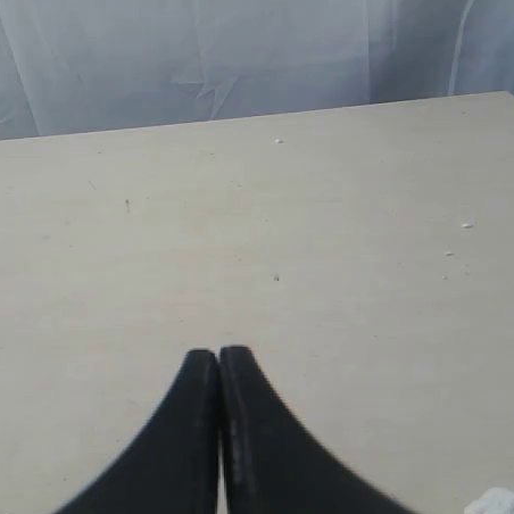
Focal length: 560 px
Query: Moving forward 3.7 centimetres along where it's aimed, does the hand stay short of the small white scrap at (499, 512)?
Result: yes
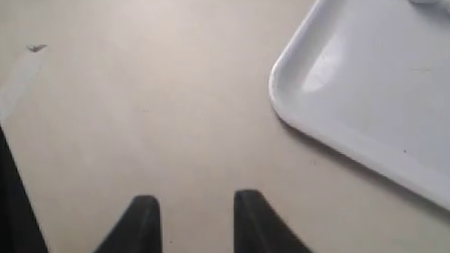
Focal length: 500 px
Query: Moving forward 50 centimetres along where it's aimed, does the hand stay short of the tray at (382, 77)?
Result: no
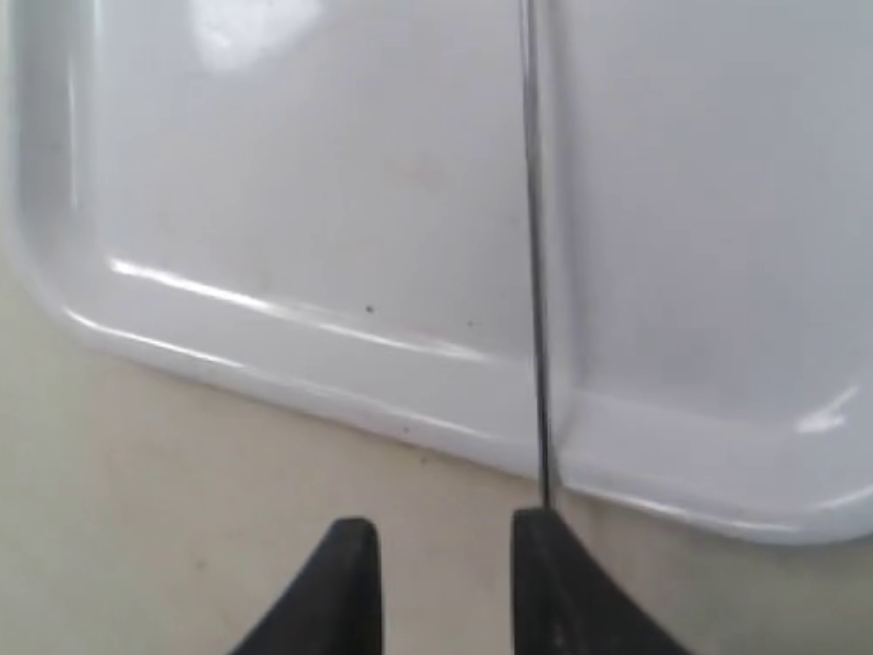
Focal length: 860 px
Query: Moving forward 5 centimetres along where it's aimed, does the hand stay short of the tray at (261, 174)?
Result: yes
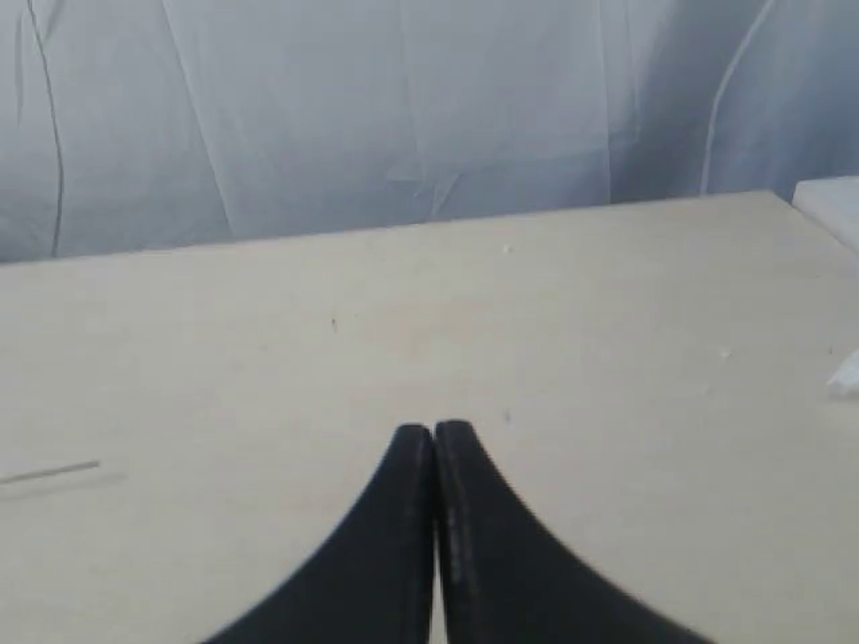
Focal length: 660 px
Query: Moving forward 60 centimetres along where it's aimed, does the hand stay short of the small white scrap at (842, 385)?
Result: no
